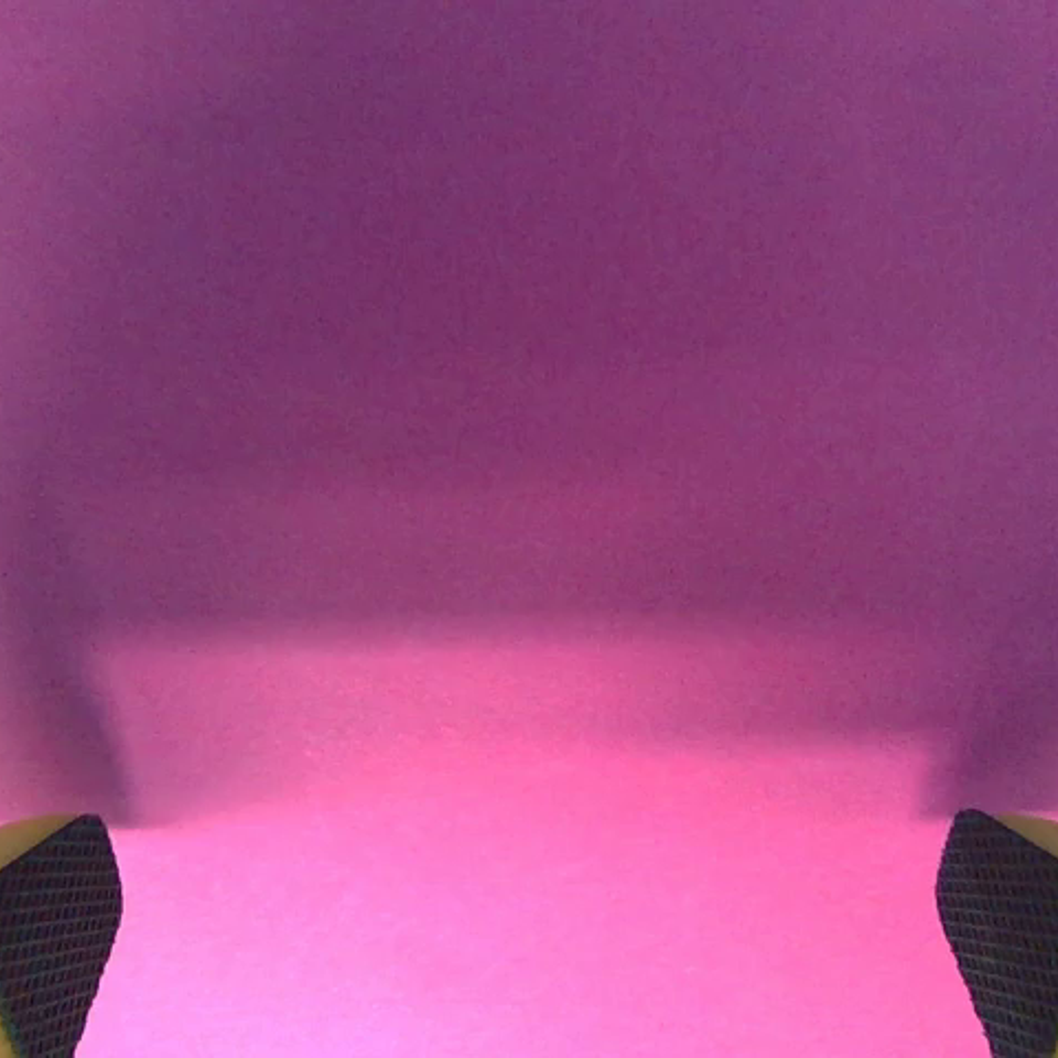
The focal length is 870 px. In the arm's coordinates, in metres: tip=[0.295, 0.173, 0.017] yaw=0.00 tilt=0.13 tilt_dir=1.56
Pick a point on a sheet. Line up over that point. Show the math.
Sheet: pixel (514, 329)
Where the gripper would land: (528, 807)
Error right in the image ≈ -0.001 m
Error up in the image ≈ 0.055 m
Image right, in the arm's axes = (cos(yaw), sin(yaw)) = (cos(0.00), sin(0.00)) = (1.000, 0.000)
Image up, in the arm's axes = (-sin(yaw), cos(yaw)) = (0.000, 1.000)
Move = error right × image right + error up × image up = -0.001 × (1.000, 0.000) + 0.055 × (0.000, 1.000) = (-0.001, 0.055) m
Goal = tip + move = (0.295, 0.173) + (-0.001, 0.055) = (0.294, 0.228) m
Distance to move = √((-0.001)² + 0.055²) = 0.055 m
Lined up to begin with (within 0.02 m)? 0.055 ≥ 0.02, so no
